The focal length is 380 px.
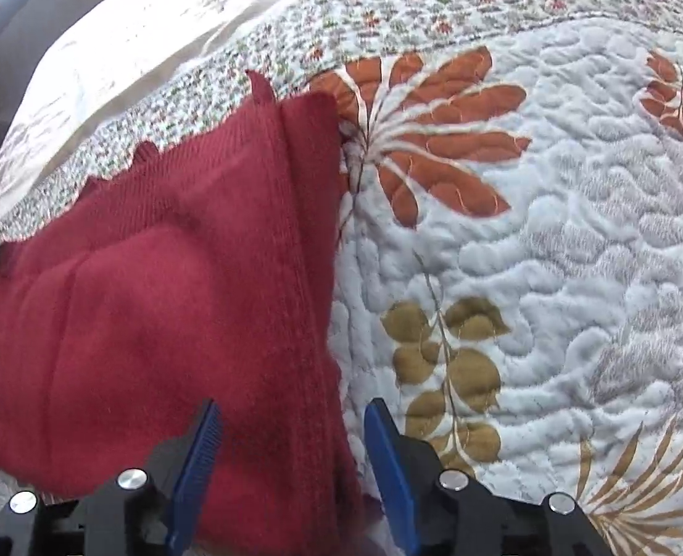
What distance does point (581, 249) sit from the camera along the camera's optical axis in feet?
0.480

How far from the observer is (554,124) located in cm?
17.4

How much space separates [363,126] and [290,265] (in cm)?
10.3

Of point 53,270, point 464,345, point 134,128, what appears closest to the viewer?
point 464,345

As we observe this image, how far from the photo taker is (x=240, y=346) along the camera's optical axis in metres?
0.173

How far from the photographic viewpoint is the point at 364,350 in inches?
6.78

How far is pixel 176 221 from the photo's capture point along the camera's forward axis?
0.855 ft

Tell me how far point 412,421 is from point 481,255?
0.079 m

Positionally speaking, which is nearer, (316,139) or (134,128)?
(316,139)

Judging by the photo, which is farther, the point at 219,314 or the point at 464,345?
the point at 219,314

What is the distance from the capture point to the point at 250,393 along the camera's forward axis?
16.0 centimetres

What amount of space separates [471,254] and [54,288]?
13.64 inches

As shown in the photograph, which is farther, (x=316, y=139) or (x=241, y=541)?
(x=316, y=139)

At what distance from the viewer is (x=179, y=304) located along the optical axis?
0.214 meters

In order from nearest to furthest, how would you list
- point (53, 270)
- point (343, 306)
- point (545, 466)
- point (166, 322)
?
point (545, 466) → point (343, 306) → point (166, 322) → point (53, 270)

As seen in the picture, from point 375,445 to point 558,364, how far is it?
9.0 cm

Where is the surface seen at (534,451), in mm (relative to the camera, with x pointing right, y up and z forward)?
(81, -67, 128)

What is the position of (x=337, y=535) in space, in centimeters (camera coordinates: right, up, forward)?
(0.1, -10.0, 12.4)

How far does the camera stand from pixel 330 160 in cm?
19.7

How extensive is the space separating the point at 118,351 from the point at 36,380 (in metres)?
0.129

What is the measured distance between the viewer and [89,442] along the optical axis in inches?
7.98

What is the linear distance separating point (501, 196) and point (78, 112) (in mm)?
718

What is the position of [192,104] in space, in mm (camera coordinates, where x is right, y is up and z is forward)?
(-151, 189, 352)
